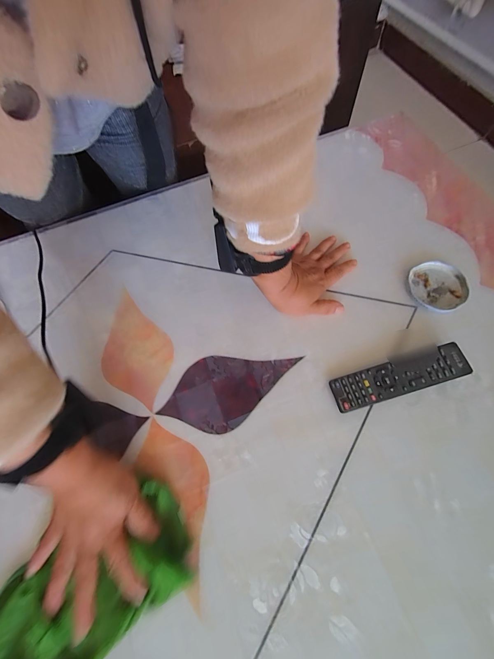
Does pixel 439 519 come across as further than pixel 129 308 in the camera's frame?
No

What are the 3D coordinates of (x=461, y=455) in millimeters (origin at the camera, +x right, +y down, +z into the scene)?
(261, 153, 326)

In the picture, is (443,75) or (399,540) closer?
(399,540)

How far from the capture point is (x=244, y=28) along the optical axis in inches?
6.29

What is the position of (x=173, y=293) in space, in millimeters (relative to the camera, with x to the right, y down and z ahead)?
(-121, -60, 438)

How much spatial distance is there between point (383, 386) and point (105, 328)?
416mm

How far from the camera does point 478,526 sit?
0.297 m

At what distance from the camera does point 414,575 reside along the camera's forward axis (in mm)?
289

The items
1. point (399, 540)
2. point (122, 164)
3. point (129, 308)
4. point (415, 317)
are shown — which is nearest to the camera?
point (399, 540)

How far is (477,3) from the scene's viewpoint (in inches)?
38.42

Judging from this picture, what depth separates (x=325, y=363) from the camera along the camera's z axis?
37.3 centimetres

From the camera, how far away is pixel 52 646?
0.868 feet

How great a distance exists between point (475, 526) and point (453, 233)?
41.4 centimetres

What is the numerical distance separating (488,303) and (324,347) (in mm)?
256

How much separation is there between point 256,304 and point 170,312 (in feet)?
0.450

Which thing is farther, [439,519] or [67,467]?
[439,519]

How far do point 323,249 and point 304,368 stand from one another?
0.196 meters

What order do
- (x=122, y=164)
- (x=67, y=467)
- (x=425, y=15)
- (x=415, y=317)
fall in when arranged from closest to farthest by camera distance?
(x=67, y=467), (x=415, y=317), (x=122, y=164), (x=425, y=15)

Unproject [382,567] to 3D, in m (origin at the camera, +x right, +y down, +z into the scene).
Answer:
(0.148, 0.260, 0.293)

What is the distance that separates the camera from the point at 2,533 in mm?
322

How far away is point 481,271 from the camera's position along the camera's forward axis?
41.7 cm

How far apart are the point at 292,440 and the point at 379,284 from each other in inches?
10.57

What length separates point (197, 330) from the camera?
410 millimetres
